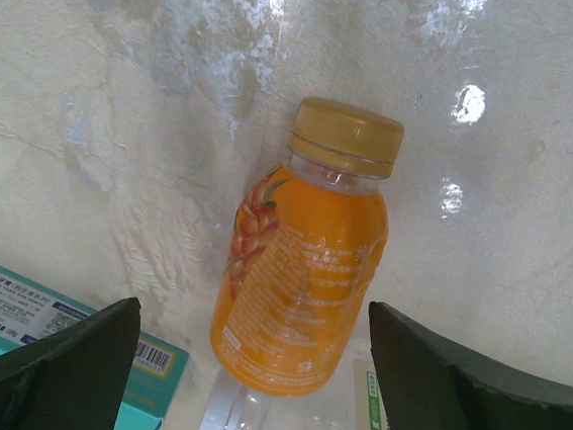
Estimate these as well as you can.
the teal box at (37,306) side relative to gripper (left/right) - Left
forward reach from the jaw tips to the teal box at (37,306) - 4 cm
